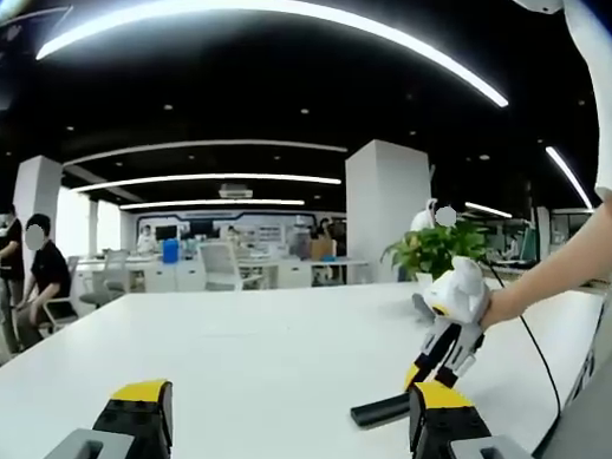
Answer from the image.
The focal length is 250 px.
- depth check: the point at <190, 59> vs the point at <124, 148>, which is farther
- the point at <124, 148>
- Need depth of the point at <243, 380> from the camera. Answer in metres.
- approx. 0.35 m
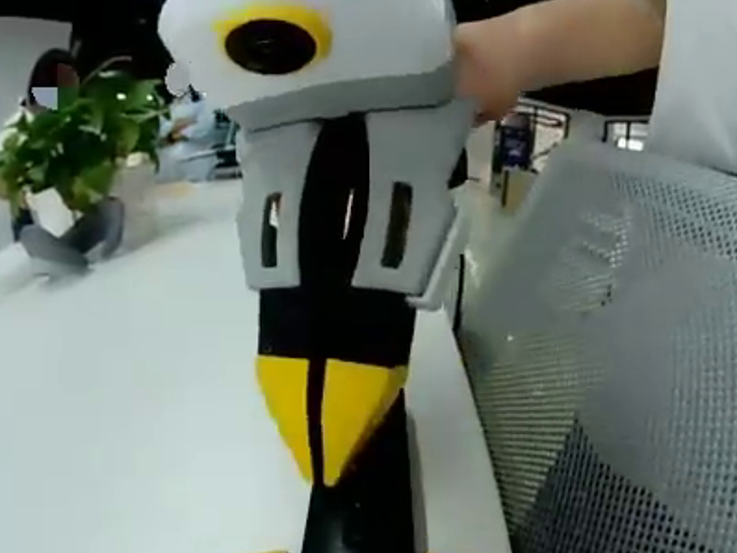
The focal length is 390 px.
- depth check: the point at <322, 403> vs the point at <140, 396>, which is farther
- the point at <140, 396>
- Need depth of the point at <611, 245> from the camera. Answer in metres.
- approx. 0.17 m
